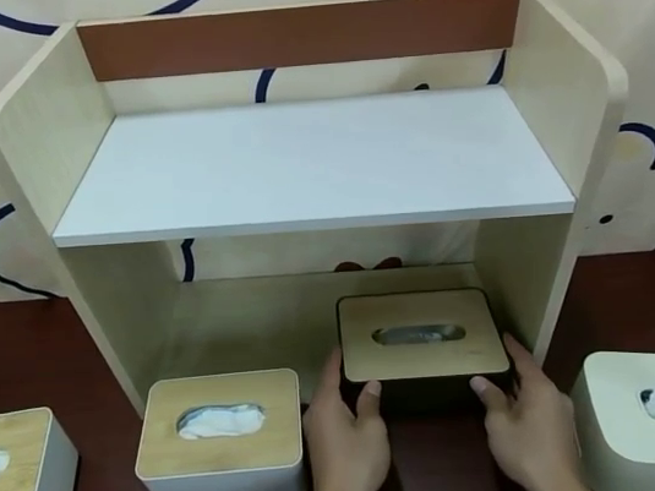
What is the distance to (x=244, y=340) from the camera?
669 millimetres

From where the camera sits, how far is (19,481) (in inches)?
19.46

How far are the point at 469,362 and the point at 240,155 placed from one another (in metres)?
0.302

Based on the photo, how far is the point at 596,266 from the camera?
0.791 metres

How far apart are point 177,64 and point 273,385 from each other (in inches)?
13.27

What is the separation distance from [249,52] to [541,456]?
437mm

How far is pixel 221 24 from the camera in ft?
1.605

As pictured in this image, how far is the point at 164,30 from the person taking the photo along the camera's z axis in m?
0.489

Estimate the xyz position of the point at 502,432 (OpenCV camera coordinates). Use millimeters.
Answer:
(141, 166, 497)

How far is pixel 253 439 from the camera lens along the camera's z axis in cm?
51.0

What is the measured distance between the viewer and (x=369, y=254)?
745 mm

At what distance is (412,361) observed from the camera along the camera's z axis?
57.5cm

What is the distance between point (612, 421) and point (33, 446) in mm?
486

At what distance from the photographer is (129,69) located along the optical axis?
0.514 meters

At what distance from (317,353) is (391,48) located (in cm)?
35.2

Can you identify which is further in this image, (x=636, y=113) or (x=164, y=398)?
(x=636, y=113)

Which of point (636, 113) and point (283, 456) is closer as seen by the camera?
point (283, 456)

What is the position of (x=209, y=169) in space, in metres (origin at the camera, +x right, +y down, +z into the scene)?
(-0.102, -0.073, 0.498)

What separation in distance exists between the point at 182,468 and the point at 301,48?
40.9cm

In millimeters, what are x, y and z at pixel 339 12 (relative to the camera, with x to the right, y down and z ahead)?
(11, -223, 485)
